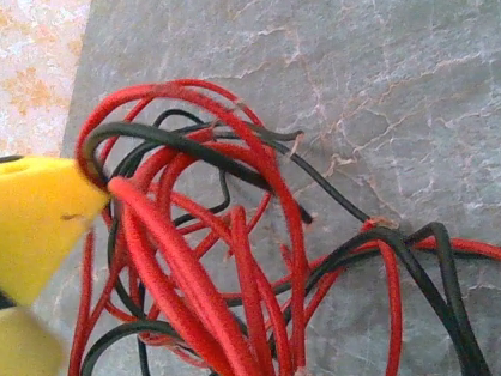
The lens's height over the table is 14 cm.
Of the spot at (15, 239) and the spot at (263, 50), the spot at (263, 50) is lower.
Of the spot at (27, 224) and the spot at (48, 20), the spot at (27, 224) is higher.
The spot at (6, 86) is 5 cm above the table.
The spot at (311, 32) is 0 cm above the table.
